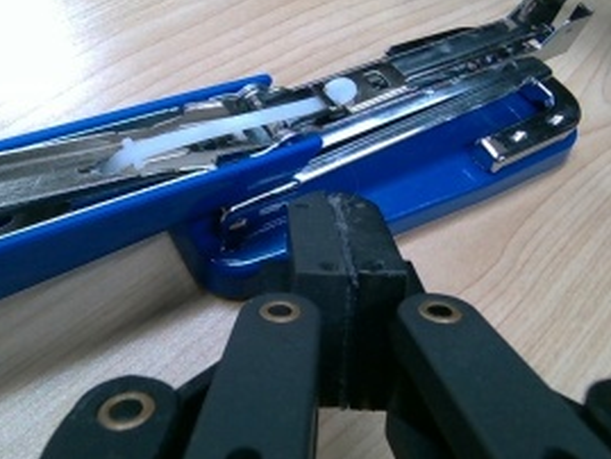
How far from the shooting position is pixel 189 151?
3.95 inches

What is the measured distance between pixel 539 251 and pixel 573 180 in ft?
0.12

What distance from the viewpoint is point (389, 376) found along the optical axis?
0.08 meters

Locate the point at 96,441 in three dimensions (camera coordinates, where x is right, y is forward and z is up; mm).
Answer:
(-22, 51, -22)

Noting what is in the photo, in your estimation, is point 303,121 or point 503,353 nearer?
point 503,353

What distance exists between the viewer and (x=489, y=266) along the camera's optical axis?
0.454 ft

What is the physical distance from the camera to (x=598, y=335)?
0.433ft

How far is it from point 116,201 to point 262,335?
4.4 centimetres

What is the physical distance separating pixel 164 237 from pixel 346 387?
0.07m

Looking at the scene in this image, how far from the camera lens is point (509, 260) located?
0.14m

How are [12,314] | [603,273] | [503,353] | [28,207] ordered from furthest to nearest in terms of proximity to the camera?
[603,273] > [12,314] > [28,207] > [503,353]

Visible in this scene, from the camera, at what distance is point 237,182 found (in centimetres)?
10.4

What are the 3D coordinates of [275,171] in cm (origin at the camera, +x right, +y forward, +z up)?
(-0.7, 10.8, 1.3)

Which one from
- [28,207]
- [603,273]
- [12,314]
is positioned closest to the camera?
[28,207]

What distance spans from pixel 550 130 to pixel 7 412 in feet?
0.52

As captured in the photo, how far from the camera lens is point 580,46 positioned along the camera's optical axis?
0.696ft

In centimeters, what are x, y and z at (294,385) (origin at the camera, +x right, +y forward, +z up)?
(-0.1, 5.5, -1.7)

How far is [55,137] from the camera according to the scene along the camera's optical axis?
9.6 centimetres

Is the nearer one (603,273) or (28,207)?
(28,207)

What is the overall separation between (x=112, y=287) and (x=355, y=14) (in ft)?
0.48

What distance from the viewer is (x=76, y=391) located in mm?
101

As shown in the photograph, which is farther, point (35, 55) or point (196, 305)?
point (35, 55)

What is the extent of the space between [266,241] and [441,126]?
6.0 centimetres
